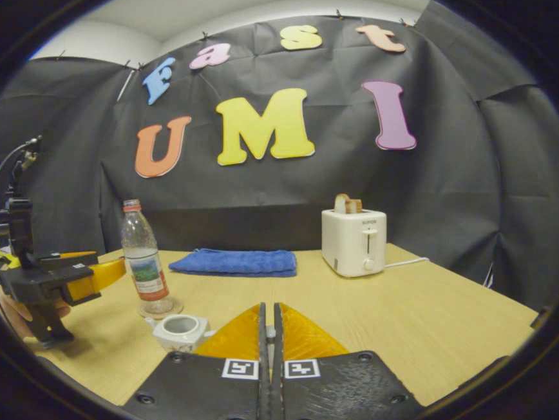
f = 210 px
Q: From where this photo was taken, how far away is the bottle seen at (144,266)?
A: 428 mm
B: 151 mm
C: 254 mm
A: C: 254 mm
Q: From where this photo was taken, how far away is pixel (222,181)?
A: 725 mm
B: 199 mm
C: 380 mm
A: A: 725 mm
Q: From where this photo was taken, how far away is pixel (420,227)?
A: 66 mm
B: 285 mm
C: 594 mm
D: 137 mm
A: C: 594 mm
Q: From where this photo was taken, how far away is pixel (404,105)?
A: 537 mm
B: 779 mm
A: A: 537 mm
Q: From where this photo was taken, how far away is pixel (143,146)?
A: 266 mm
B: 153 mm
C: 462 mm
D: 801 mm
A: D: 801 mm
